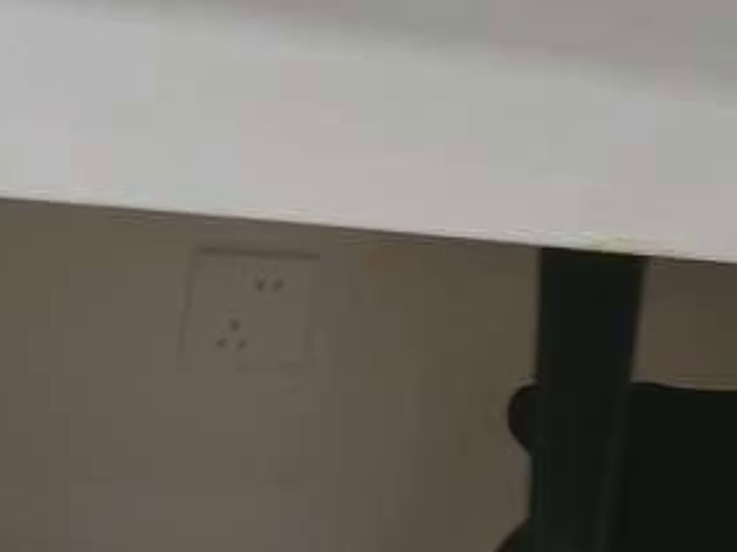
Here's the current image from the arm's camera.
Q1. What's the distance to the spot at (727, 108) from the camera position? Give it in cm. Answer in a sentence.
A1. I'd say 16.1 centimetres.

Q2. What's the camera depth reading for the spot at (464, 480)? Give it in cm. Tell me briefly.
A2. 84.0 centimetres.

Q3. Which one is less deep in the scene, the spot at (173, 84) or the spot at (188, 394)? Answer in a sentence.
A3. Pretty sure it's the spot at (173, 84).

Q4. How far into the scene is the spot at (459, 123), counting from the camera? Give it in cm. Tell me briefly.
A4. Around 14.8 centimetres.

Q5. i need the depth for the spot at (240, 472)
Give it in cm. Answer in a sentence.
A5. I'd say 76.9 centimetres.

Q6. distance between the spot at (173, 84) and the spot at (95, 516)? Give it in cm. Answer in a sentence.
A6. I get 67.0 centimetres.

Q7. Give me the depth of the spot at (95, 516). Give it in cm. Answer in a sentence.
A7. I'd say 74.4 centimetres.

